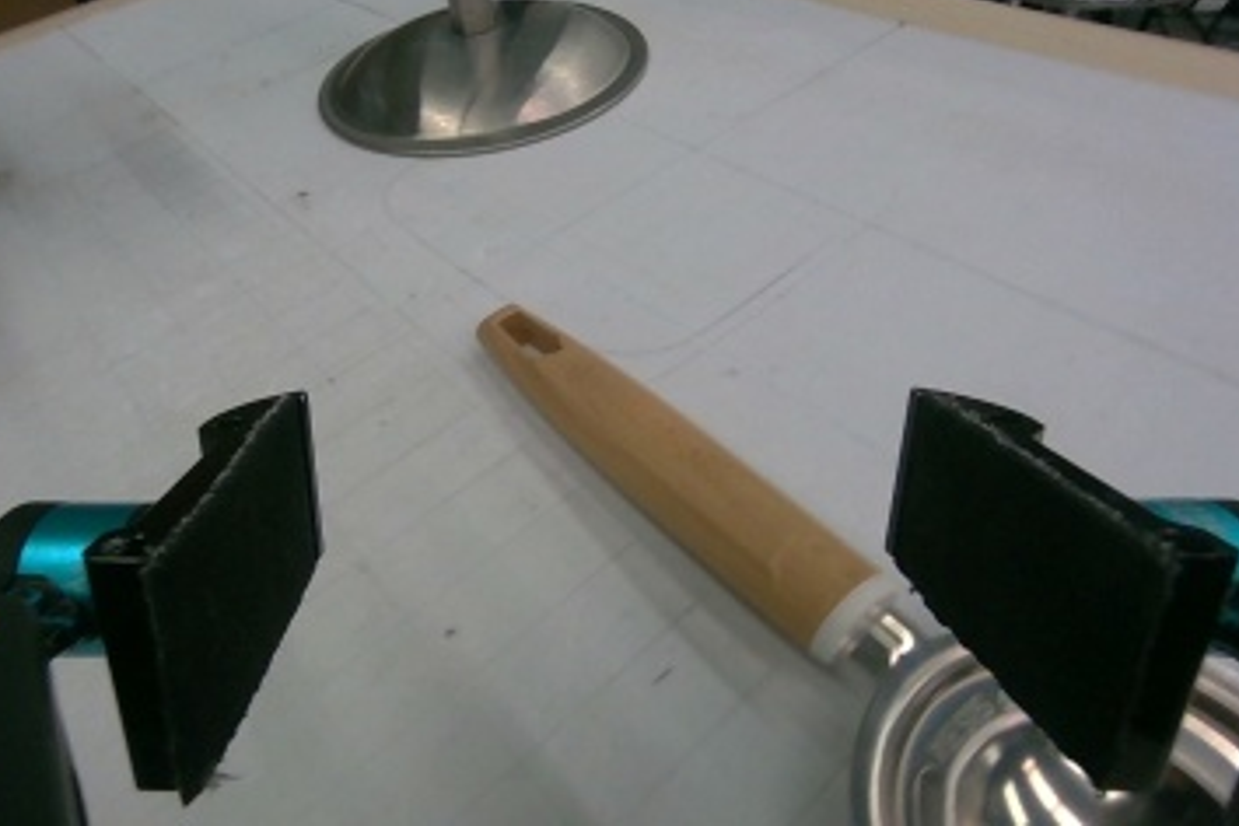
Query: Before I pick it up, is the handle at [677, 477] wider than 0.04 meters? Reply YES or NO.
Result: NO
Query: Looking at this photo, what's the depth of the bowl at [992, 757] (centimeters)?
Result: approximately 11.6 centimeters
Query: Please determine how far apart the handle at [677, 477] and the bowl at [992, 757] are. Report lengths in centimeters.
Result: approximately 7.1 centimeters
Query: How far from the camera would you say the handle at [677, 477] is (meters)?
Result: approximately 0.159 meters
